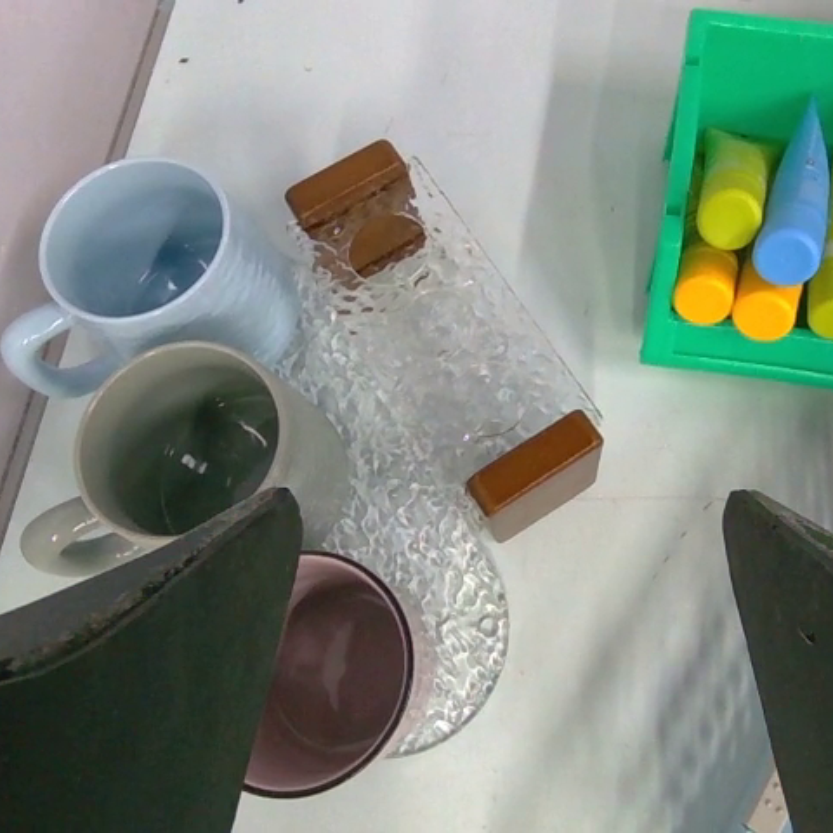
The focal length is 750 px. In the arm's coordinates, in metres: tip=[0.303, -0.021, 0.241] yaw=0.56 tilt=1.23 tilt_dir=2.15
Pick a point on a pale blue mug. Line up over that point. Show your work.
Pale blue mug: pixel (167, 273)
Going straight down, the gripper lands at: (539, 621)
Gap right in the picture ≈ -0.206 m
Gap up in the picture ≈ 0.187 m
Picture right, in the arm's axes = (cos(yaw), sin(yaw)) = (cos(0.56), sin(0.56)) = (0.847, 0.531)
Picture up, in the arm's axes = (-sin(yaw), cos(yaw)) = (-0.531, 0.847)
Move = gap right · picture right + gap up · picture up = -0.206 · (0.847, 0.531) + 0.187 · (-0.531, 0.847) = (-0.274, 0.049) m
Target = tip + move = (0.303, -0.021) + (-0.274, 0.049) = (0.029, 0.028) m
Length of the move = √((-0.274)² + 0.049²) = 0.278 m
Lined up already (within 0.02 m)? 0.278 ≥ 0.02, so no
